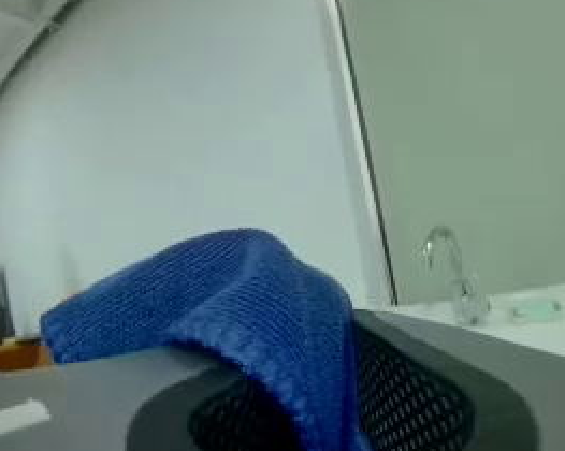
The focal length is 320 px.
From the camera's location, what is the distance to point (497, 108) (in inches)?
30.64

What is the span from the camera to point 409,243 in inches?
39.02

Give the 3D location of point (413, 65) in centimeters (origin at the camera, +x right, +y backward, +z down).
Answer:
(41.4, -89.0, -50.4)

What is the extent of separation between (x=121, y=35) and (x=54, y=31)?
1098mm

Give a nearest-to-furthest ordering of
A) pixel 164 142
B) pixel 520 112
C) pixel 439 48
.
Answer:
1. pixel 520 112
2. pixel 439 48
3. pixel 164 142

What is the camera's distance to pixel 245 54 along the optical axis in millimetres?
1054

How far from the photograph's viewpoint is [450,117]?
859 millimetres

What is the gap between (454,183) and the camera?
0.886 meters

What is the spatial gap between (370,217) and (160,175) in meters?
0.878

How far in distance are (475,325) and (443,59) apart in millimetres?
777

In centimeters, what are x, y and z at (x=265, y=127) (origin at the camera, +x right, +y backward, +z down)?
(-6.2, -103.9, -31.7)

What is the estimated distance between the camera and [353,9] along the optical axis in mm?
967

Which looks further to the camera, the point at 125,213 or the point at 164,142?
the point at 125,213

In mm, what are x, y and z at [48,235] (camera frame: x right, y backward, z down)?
(-1582, -2063, 128)

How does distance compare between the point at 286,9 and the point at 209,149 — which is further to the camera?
the point at 209,149

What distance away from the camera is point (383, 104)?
965mm

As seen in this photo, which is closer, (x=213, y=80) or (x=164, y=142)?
(x=213, y=80)

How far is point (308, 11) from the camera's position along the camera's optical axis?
909 mm

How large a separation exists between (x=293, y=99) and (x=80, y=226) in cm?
148.9

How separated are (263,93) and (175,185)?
0.532 meters

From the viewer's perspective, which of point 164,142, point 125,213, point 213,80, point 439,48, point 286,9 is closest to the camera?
point 439,48

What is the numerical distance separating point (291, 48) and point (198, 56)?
1.432 feet

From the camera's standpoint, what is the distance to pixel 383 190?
3.312ft
